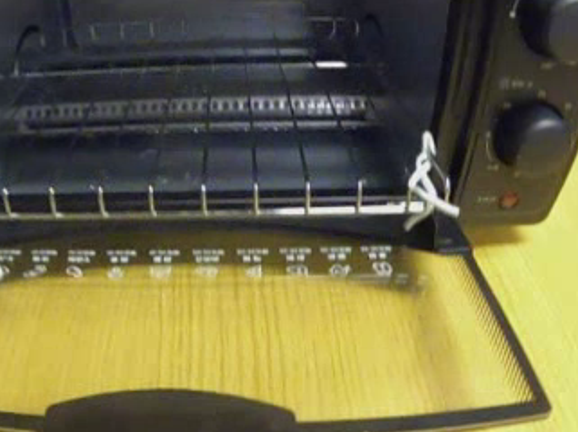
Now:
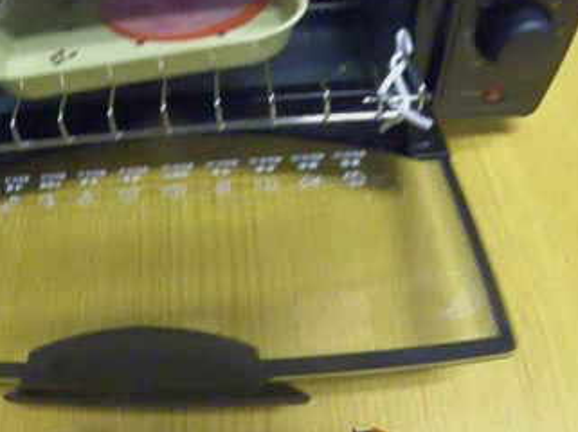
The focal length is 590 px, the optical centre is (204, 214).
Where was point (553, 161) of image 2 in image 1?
[563, 269]
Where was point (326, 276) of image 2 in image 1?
[350, 364]
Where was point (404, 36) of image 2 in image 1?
[428, 138]
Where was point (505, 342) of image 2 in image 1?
[538, 405]
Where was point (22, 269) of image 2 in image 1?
[36, 341]
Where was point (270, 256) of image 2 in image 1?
[294, 342]
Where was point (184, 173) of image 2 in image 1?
[215, 258]
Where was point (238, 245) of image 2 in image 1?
[261, 331]
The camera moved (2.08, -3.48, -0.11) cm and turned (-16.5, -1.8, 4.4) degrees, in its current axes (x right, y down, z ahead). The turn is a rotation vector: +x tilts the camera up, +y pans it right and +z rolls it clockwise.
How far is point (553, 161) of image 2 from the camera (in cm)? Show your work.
Same point in image 1: (563, 269)
Lens distortion: too large to triangulate
Depth by eye ~ 27.6 cm
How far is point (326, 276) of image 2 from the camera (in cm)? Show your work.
Same point in image 1: (350, 364)
Lens distortion: too large to triangulate
Depth by eye ~ 25.8 cm
